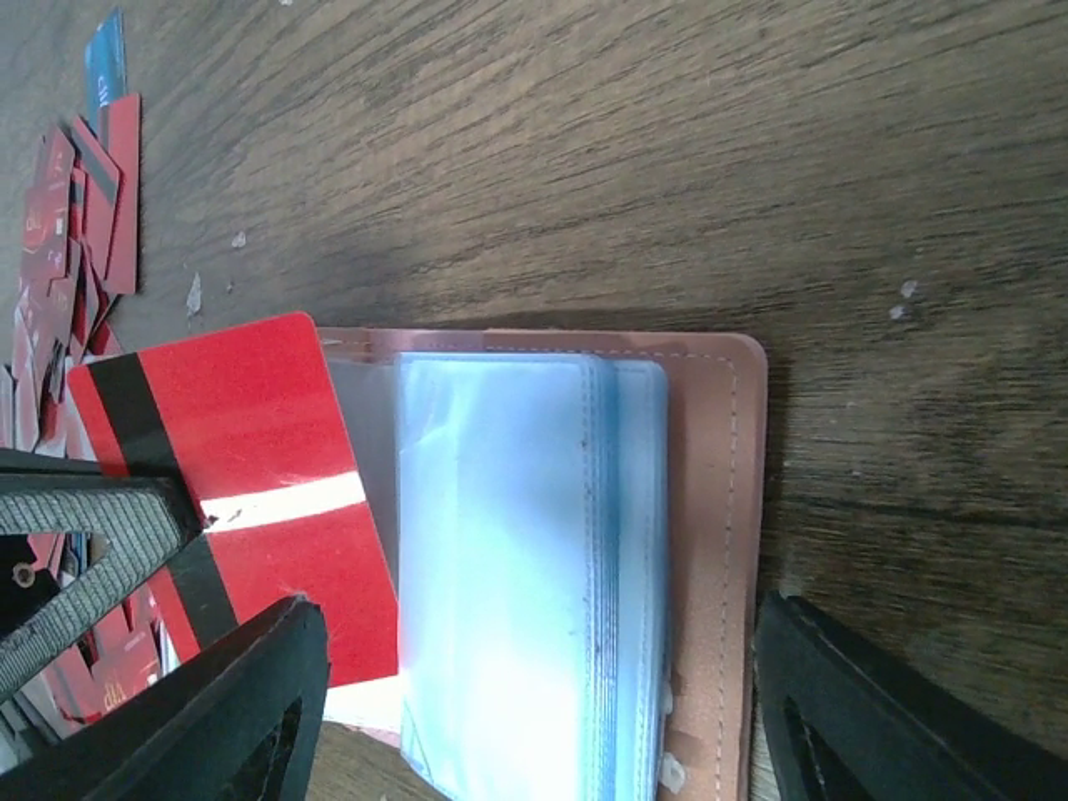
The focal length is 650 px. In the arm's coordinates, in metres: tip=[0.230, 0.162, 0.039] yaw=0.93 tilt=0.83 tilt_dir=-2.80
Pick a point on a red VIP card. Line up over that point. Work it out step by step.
Red VIP card: at (120, 117)
Going straight down, the gripper lands at: (611, 606)
Error right in the picture ≈ -0.267 m
Error up in the picture ≈ 0.156 m
Picture right, in the arm's axes = (cos(yaw), sin(yaw)) = (cos(0.93), sin(0.93)) = (0.598, 0.802)
Picture up, in the arm's axes = (-sin(yaw), cos(yaw)) = (-0.802, 0.598)
Move = error right * picture right + error up * picture up = -0.267 * (0.598, 0.802) + 0.156 * (-0.802, 0.598) = (-0.285, -0.121) m
Goal = tip + move = (0.230, 0.162) + (-0.285, -0.121) = (-0.055, 0.041) m
Distance to move = sqrt((-0.285)^2 + (-0.121)^2) = 0.310 m
Already lined up (within 0.02 m)? 0.310 >= 0.02, so no
